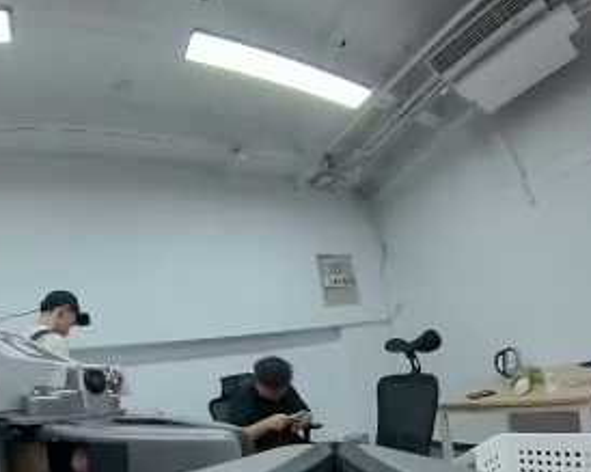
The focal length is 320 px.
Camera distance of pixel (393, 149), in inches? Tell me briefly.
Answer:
Relative to the camera, pixel (393, 149) sits at a depth of 140.3 in.
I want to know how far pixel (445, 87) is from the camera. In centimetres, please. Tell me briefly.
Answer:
Looking through the camera, pixel (445, 87) is about 246.3 cm away.
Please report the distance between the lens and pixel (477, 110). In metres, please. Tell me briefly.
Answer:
Pixel (477, 110) lies at roughly 2.732 m from the camera.
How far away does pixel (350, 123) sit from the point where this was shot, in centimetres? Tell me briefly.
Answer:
Pixel (350, 123) has a depth from the camera of 268.6 cm.
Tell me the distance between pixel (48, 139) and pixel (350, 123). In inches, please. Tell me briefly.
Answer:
Between pixel (48, 139) and pixel (350, 123), the distance is 97.8 in.
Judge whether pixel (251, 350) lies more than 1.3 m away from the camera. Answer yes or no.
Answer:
Yes
